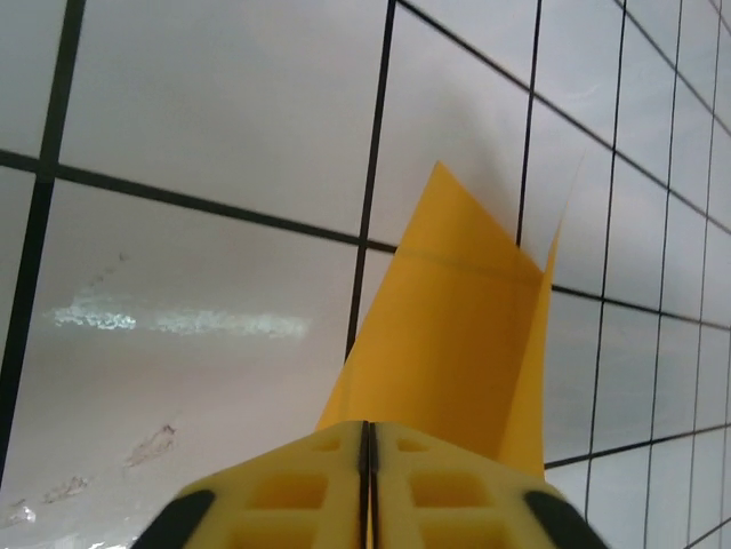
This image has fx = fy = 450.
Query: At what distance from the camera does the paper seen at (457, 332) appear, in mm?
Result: 204mm
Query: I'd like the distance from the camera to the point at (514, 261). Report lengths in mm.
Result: 231mm
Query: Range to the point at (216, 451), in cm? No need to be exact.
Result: 14cm
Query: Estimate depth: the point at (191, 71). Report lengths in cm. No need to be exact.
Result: 13cm
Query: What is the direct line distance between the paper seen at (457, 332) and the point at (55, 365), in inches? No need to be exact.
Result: 6in
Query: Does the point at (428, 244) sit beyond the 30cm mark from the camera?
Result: no
